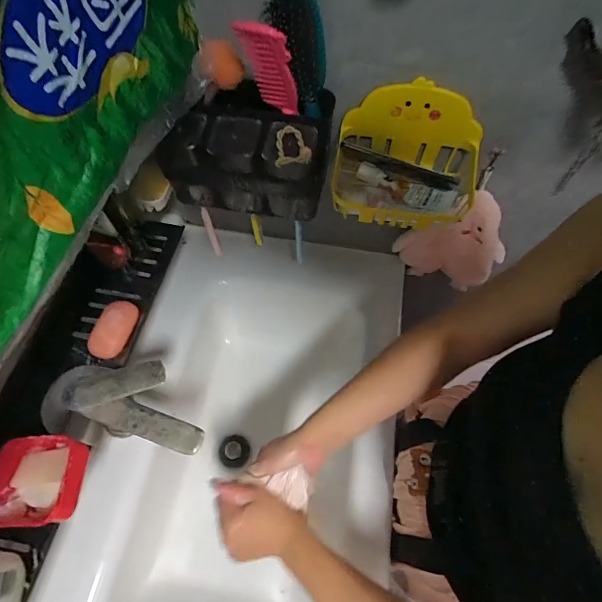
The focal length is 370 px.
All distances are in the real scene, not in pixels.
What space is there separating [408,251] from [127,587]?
72.1cm

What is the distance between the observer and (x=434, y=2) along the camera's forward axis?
41.7 centimetres

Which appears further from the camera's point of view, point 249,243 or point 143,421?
point 249,243

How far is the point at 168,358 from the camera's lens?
0.687m

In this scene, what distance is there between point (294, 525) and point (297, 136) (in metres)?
0.456

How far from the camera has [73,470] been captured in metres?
0.406

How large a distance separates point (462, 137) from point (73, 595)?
0.868 meters

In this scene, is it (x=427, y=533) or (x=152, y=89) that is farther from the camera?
(x=427, y=533)

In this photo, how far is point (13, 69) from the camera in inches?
9.07

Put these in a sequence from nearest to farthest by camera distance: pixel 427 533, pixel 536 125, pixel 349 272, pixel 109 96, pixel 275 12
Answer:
pixel 109 96 → pixel 275 12 → pixel 427 533 → pixel 536 125 → pixel 349 272

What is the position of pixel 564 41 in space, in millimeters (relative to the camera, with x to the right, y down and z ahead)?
(282, -277, 399)

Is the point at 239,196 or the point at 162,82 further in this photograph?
the point at 239,196

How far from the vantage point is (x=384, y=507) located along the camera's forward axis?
1.770 feet

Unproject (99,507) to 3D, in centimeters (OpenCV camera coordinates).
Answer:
(-33.9, 34.7, 62.7)

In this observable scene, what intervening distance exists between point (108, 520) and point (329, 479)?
1.240 feet

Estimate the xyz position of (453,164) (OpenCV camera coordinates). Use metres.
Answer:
(0.224, -0.200, 0.547)

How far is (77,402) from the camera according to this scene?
1.479 feet

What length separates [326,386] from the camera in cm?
78.3

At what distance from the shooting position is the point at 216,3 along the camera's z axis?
52.9 cm

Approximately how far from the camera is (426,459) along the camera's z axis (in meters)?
0.476

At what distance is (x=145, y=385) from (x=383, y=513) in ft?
1.247

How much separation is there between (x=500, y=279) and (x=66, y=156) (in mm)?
385

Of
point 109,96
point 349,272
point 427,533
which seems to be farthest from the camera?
point 349,272
